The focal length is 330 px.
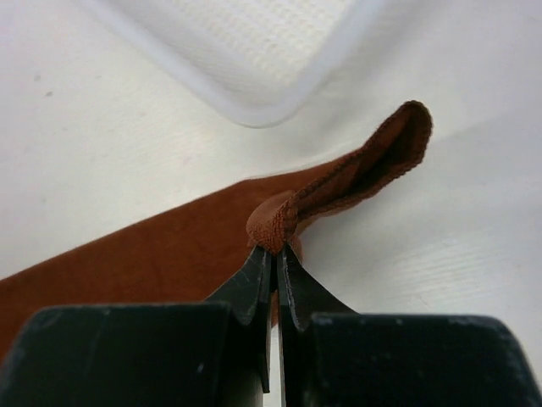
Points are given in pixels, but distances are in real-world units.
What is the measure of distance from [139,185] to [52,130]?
0.139 m

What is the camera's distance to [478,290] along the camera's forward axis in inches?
10.89

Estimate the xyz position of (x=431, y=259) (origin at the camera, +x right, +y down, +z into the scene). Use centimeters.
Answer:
(13.2, 4.4, 28.6)

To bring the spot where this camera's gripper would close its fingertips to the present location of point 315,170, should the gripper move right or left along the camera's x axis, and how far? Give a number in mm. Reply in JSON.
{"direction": "right", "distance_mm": 36}

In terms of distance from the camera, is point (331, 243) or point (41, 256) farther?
point (41, 256)

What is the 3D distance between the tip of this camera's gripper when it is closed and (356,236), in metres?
0.169

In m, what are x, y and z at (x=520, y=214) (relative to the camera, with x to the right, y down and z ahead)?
(0.196, 0.005, 0.267)

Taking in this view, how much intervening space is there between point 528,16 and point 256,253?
30.0 centimetres

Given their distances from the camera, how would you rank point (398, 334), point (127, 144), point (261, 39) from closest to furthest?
point (398, 334), point (261, 39), point (127, 144)

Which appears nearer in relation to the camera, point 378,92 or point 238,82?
point 378,92

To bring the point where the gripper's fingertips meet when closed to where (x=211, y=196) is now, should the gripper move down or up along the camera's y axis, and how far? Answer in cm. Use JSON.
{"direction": "up", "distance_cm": 3.0}

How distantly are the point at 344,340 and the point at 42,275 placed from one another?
0.469 metres

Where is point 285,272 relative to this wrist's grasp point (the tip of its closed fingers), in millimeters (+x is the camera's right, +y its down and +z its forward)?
(4, 2, -45)

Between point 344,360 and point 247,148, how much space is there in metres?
0.307

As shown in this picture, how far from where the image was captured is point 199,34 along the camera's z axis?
1.102 ft

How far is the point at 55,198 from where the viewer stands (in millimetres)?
393

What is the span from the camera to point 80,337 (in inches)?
1.25

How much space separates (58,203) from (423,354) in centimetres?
45.5

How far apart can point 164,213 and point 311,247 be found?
0.153m

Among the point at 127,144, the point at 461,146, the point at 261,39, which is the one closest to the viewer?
the point at 461,146

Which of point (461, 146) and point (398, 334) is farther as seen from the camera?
point (461, 146)

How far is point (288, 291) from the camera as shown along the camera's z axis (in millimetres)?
90

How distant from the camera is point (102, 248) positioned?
0.371 metres

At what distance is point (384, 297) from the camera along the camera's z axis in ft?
0.974

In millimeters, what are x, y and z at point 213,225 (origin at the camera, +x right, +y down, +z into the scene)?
(-64, 17, 335)

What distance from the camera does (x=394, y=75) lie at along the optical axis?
289 mm

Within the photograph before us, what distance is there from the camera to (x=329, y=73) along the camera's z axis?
30.3cm
